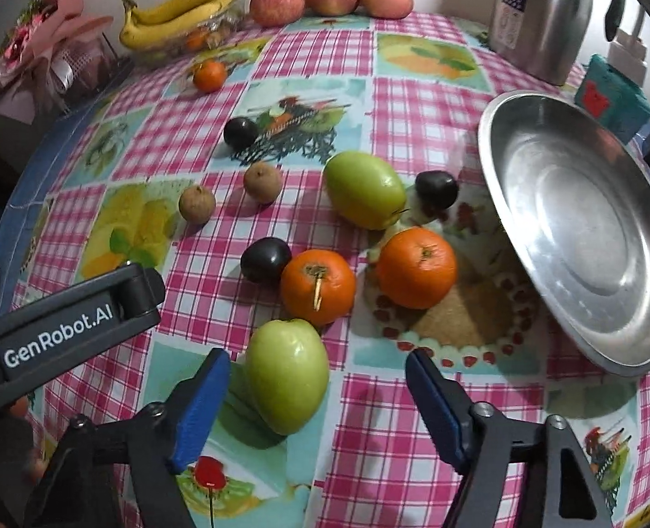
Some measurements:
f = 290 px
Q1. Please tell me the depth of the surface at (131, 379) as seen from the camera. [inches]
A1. 6

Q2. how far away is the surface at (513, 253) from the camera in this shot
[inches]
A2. 6

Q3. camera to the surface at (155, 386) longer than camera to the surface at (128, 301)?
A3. Yes.

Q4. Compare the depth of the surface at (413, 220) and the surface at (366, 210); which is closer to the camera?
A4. surface at (366, 210)

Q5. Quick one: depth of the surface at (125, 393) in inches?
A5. 5

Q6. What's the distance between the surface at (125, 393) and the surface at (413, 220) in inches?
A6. 9

